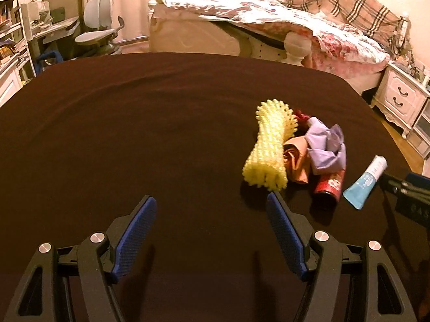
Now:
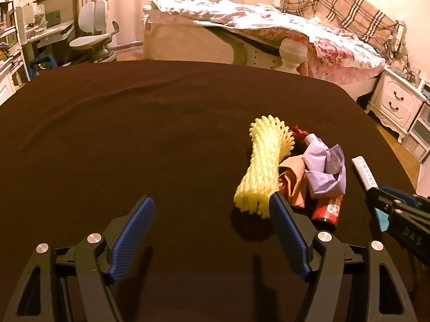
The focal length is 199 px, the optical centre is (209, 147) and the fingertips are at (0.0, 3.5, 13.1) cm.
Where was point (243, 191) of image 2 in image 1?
[252, 163]
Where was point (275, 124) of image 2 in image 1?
[279, 107]
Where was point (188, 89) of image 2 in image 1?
[194, 79]
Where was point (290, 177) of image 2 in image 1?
[294, 153]
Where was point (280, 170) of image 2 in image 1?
[284, 147]
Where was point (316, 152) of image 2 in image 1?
[317, 132]
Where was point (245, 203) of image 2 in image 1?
[253, 176]
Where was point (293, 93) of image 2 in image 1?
[296, 83]
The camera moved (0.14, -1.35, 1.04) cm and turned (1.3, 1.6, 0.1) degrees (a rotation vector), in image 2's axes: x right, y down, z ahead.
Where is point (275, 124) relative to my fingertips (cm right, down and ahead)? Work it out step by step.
In image 1: (279, 107)
Lens distortion: too large to triangulate
Depth ≈ 17.2 cm
Right of the camera ≈ 6.0 cm
Down from the camera ≈ -2.0 cm
From the fingertips = (right, down, depth) - fingertips = (6.0, -2.0, 17.2) - (0.0, 3.5, 13.1) = (6.0, -5.5, 4.1) cm
Between the fingers? no
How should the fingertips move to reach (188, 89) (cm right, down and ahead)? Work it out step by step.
In image 1: (194, 79)
Lens distortion: small
Corrected for the turn = (194, 79) rotated by (-1.3, -1.6, -0.1) degrees = (188, 84)
Parallax in y = 84 - 89 = -5 px, too small to triangulate
Depth ≈ 28.6 cm
Right of the camera ≈ -3.0 cm
Down from the camera ≈ -8.6 cm
From the fingertips = (right, down, depth) - fingertips = (-3.0, -8.6, 28.6) - (0.0, 3.5, 13.1) = (-3.0, -12.1, 15.5) cm
Between the fingers? no
